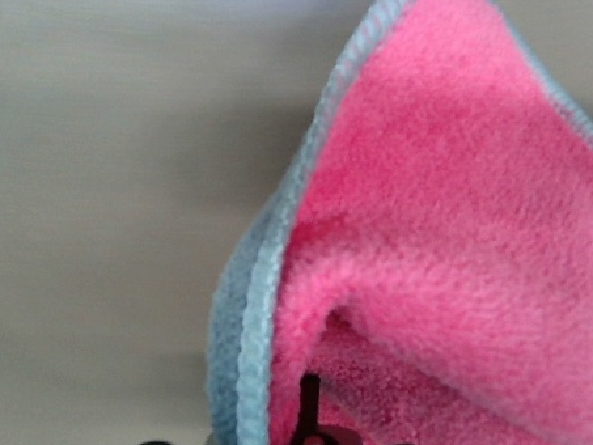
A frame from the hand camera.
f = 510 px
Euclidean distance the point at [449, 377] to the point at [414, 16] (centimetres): 10.0
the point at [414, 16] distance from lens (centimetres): 13.3
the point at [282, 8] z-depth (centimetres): 13.9
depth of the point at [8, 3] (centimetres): 14.4
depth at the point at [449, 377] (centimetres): 14.1
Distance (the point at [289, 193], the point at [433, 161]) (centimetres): 4.1
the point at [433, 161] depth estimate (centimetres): 13.9
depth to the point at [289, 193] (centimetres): 13.2
